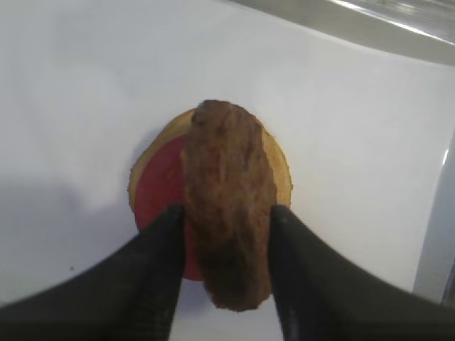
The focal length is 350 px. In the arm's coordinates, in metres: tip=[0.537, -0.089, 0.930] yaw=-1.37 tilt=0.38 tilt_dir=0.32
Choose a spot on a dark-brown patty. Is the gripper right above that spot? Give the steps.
Dark-brown patty: pixel (229, 207)
Where the gripper would land: (228, 230)
Error right in the image ≈ 0.001 m
Error up in the image ≈ 0.010 m
Image right, in the arm's axes = (cos(yaw), sin(yaw)) = (cos(-1.37), sin(-1.37)) = (0.199, -0.980)
Image up, in the arm's axes = (-sin(yaw), cos(yaw)) = (0.980, 0.199)
Move = error right × image right + error up × image up = 0.001 × (0.199, -0.980) + 0.010 × (0.980, 0.199) = (0.010, 0.001) m
Goal = tip + move = (0.537, -0.089) + (0.010, 0.001) = (0.547, -0.088) m
Distance to move = √(0.010² + 0.001²) = 0.010 m
Lined up (within 0.02 m)? 0.010 < 0.02, so yes
